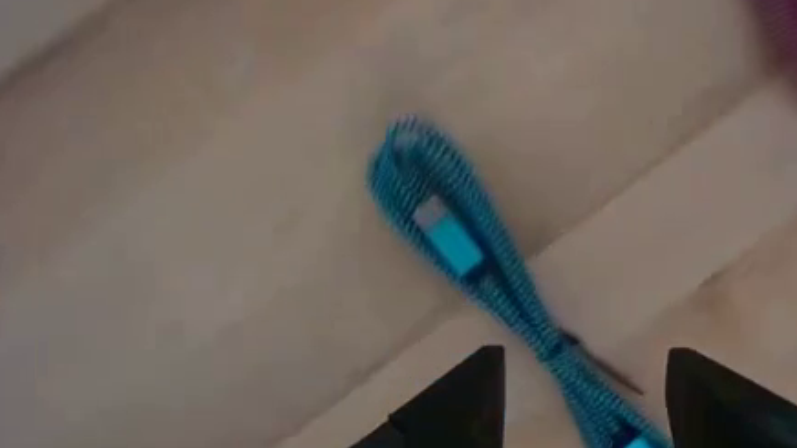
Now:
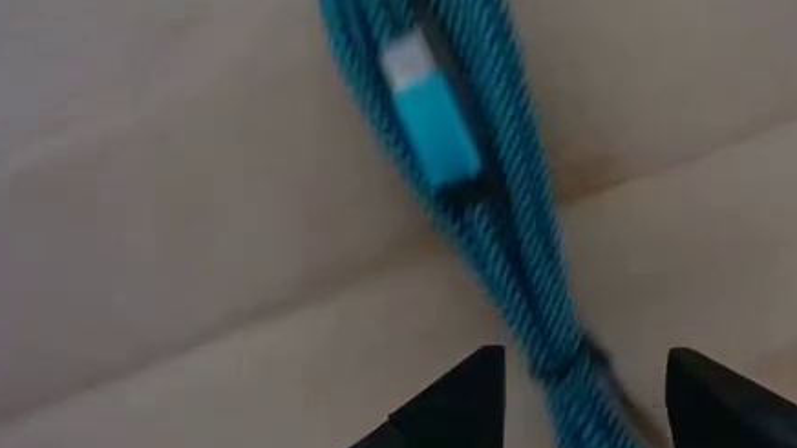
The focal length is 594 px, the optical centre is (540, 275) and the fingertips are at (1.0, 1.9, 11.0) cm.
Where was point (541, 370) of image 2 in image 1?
[543, 357]
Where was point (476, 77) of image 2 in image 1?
[466, 211]
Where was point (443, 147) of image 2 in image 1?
[460, 254]
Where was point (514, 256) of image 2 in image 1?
[514, 299]
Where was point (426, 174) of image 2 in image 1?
[454, 270]
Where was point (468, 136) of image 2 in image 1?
[472, 243]
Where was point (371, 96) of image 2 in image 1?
[413, 236]
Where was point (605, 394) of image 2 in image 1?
[583, 360]
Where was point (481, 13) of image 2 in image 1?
[460, 177]
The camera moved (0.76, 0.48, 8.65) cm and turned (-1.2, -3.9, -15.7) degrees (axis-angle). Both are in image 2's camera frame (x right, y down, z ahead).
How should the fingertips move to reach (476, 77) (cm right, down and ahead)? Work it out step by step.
In image 1: (466, 211)
Lens distortion: small
Corrected for the turn = (466, 211) rotated by (1.2, 3.9, 15.7) degrees = (528, 187)
Parallax in y = 187 - 77 = 110 px
Pixels from centre = 187 - 275 = -88 px
Depth = (focal length * move down - pixels from centre * move ahead) / parallax = (594 * 0.48 - (-88) * 8.65) / 110 = (285.12 - (-761.2)) / 110 = 1046.32 / 110 = 9.5 cm
Right of the camera = (x - centre x) * depth / focal length = (476 - 540) * 9.5 / 594 = -1.0 cm
Down from the camera = (y - centre y) * depth / focal length = (77 - 275) * 9.5 / 594 = -3.2 cm
Offset = (right, down, depth) - fingertips = (-1.0, -3.2, 9.5) - (1.0, 1.9, 11.0) = (-2.0, -5.1, -1.5) cm
Between the fingers? no
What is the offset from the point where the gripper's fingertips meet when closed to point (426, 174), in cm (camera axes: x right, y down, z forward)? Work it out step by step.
In image 1: (454, 270)
Lens distortion: small
Corrected for the turn = (454, 270) rotated by (1.2, 3.9, 15.7) degrees = (501, 240)
Parallax in x = 501 - 426 = 75 px
Pixels from centre = 501 - 540 = -39 px
Depth = (focal length * move right - pixels from centre * move ahead) / parallax = (594 * 0.76 - (-39) * 8.65) / 75 = (451.44 - (-337.35)) / 75 = 788.79 / 75 = 10.5 cm
Right of the camera = (x - centre x) * depth / focal length = (426 - 540) * 10.5 / 594 = -2.0 cm
Down from the camera = (y - centre y) * depth / focal length = (174 - 275) * 10.5 / 594 = -1.8 cm
Offset = (right, down, depth) - fingertips = (-2.0, -1.8, 10.5) - (1.0, 1.9, 11.0) = (-3.0, -3.7, -0.5) cm
Between the fingers? no
